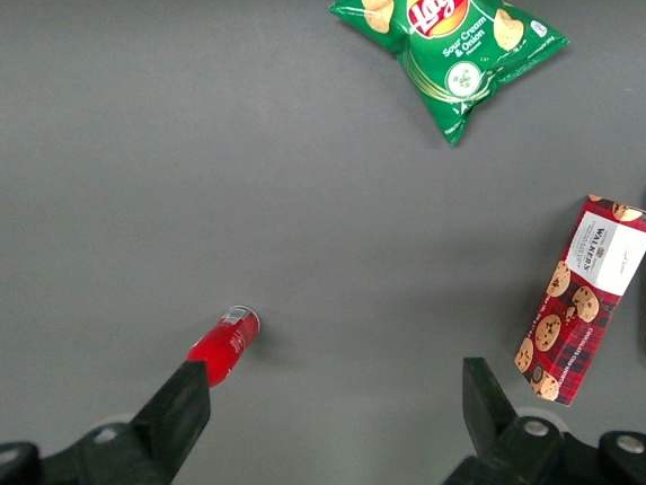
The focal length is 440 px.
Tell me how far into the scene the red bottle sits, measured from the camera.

Approximately 48.1 centimeters.

